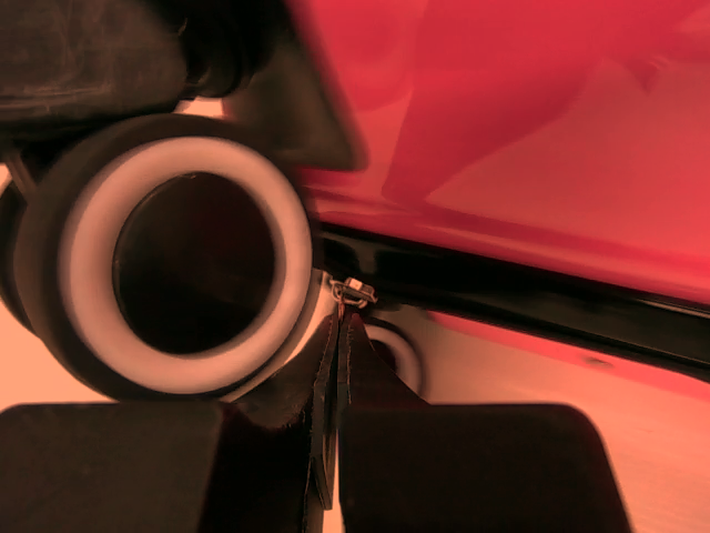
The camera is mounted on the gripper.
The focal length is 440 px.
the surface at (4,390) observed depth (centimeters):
34
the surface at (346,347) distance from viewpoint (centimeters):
11
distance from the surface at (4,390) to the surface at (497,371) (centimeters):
37
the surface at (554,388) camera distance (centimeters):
22
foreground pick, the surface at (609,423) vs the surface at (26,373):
surface at (609,423)
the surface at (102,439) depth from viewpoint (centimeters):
3
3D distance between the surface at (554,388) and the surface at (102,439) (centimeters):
22
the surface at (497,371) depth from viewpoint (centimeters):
23
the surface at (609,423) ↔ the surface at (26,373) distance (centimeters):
40
